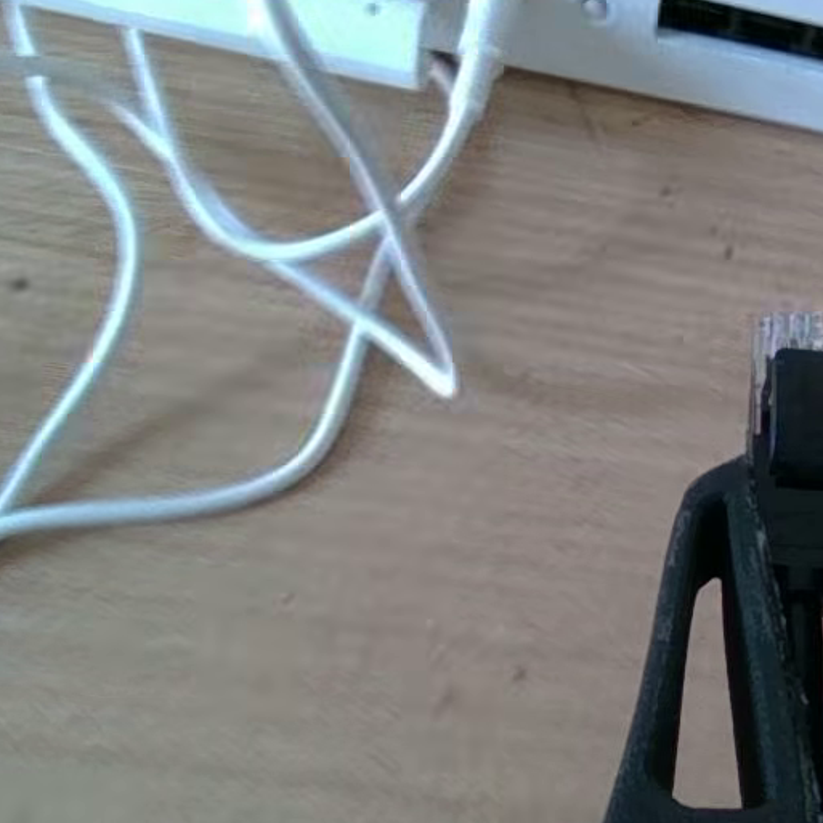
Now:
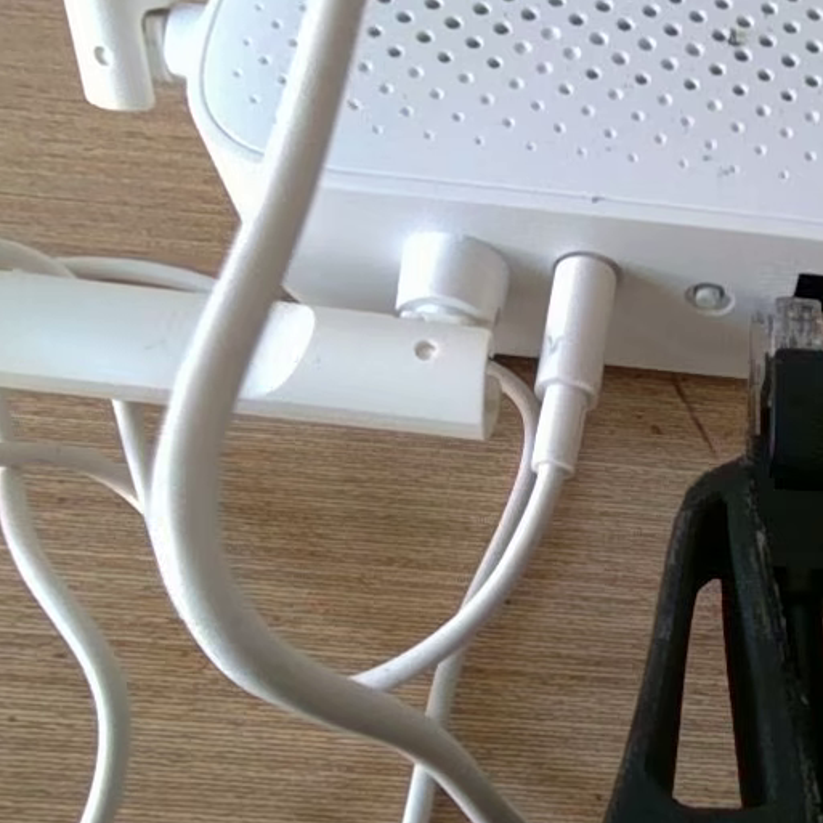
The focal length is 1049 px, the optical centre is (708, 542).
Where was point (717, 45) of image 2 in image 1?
out of view
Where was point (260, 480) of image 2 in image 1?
[231, 123]
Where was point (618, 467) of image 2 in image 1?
[518, 143]
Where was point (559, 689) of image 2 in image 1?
[463, 294]
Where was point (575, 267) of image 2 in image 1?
out of view
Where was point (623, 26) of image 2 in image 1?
out of view
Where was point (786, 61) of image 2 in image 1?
out of view
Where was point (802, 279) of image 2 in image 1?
out of view
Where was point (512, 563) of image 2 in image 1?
[433, 174]
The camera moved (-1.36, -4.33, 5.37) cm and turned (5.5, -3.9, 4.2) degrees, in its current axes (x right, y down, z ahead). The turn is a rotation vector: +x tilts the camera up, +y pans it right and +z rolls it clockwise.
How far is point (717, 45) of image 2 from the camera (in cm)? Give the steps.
Same point in image 1: out of view, so can't triangulate
Estimated depth: about 14.0 cm
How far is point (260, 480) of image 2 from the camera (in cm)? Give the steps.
Same point in image 1: (231, 123)
Lens distortion: small
With the camera's turn undone = (231, 123) rotated by (-5.5, 3.9, -4.2) degrees = (304, 277)
Disparity in y = 277 - 480 = -203 px
Pixels from centre = 277 - 542 = -265 px
Depth = (focal length * move down - pixels from centre * move ahead) / disparity = (1049 * (-4.33) - (-265) * 5.37) / (-203) = (-4542.17 - (-1423.05)) / (-203) = -3119.12 / (-203) = 15.4 cm
